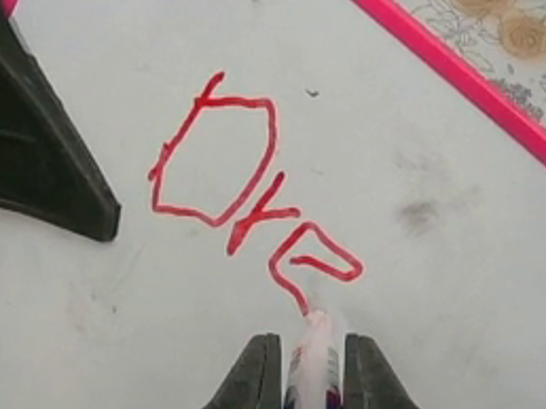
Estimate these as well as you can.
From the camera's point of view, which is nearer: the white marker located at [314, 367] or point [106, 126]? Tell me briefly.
The white marker located at [314, 367], by the look of it.
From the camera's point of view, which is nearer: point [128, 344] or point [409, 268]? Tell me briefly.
Point [409, 268], by the look of it.
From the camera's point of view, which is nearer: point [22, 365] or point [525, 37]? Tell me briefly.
Point [22, 365], by the look of it.
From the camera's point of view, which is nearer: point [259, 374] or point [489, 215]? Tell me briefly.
Point [259, 374], by the look of it.
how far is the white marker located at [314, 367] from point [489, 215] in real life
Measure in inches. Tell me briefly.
My estimate is 3.1 inches.
